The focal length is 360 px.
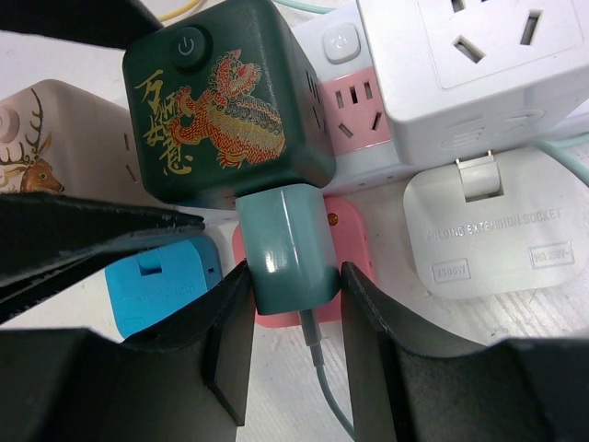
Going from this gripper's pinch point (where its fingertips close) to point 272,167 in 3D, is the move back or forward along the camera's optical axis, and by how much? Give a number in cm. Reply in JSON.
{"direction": "back", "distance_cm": 4.6}

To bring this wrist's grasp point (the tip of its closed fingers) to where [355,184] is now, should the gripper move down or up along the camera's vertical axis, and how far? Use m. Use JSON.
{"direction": "up", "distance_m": 0.037}

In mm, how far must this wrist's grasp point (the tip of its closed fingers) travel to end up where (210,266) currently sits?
62

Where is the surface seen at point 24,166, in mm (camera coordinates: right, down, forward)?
(-101, -22, 130)

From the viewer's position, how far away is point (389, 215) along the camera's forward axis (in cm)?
17.5

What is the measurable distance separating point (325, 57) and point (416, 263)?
10.1 centimetres

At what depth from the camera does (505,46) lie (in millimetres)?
81

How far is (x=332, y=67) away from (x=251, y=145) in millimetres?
77

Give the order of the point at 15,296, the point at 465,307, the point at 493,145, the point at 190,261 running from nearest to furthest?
the point at 15,296
the point at 493,145
the point at 465,307
the point at 190,261

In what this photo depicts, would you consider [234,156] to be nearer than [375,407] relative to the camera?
No

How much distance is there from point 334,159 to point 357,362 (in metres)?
0.078

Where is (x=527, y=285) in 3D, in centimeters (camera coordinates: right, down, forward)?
(9.5, 2.5, 15.0)

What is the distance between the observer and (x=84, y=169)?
13.2 cm

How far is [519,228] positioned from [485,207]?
16 mm

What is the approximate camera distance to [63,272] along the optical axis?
0.345 feet

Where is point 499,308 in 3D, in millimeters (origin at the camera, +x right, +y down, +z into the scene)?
(88, 36, 159)

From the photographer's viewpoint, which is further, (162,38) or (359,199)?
(359,199)

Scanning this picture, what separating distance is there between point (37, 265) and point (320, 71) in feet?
0.436

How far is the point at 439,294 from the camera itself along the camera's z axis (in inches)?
6.33

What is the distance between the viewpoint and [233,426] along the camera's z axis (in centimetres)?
9.7

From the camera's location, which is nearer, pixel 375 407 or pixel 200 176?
pixel 375 407

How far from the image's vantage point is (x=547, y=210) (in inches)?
5.85

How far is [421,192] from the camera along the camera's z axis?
0.527ft

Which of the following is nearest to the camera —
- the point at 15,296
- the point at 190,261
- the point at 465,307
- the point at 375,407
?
the point at 375,407

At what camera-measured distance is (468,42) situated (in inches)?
3.30

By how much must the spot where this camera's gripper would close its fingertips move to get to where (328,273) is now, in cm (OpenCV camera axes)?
(1.0, -0.2, -2.4)

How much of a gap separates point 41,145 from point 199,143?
0.067 metres
